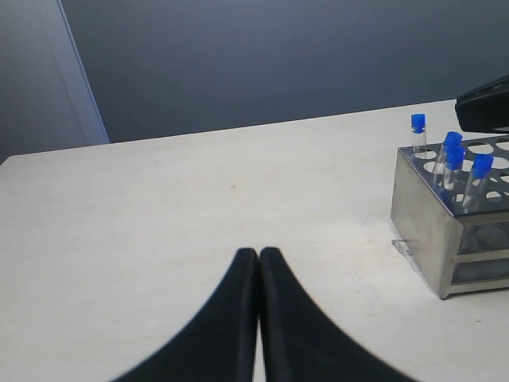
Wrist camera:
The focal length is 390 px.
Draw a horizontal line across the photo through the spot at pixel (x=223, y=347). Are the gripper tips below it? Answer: No
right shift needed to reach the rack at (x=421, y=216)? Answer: Yes
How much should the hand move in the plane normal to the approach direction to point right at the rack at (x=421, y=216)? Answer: 0.152 meters right and 0.090 meters down
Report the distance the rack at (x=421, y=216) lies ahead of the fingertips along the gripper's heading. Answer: Roughly 0.221 meters
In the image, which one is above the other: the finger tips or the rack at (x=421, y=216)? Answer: The rack at (x=421, y=216)
